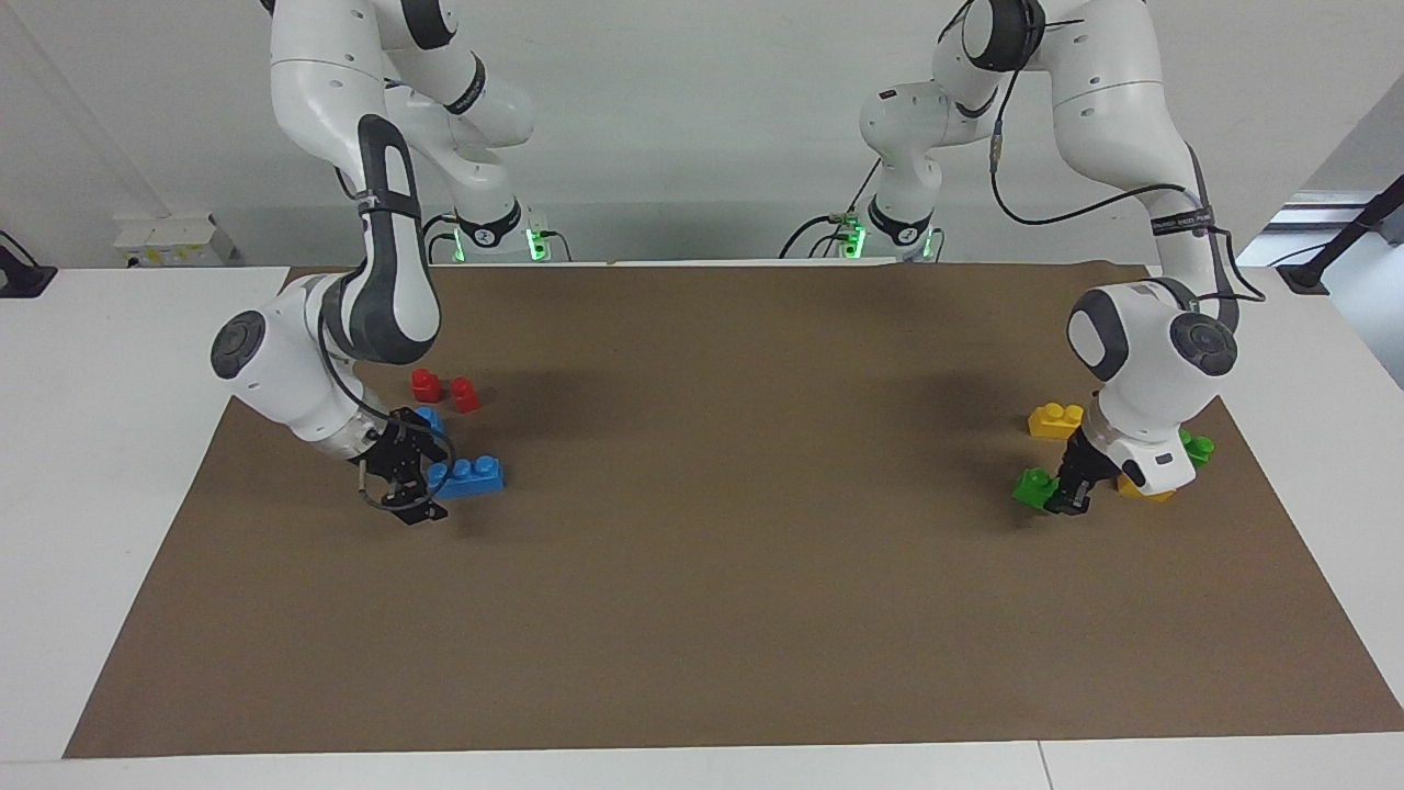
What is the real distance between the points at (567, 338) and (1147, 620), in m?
0.936
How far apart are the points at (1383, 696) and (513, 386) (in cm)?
123.4
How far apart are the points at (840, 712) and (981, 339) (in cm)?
66.1
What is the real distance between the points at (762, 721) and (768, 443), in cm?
38.7
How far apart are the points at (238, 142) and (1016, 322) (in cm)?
185.3
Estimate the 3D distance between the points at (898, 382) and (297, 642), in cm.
92.6
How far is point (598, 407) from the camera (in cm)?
105.6
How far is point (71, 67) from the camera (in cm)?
151.3
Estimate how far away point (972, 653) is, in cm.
85.0
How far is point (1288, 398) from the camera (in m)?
1.101
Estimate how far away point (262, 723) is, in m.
0.790
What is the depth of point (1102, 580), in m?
0.907
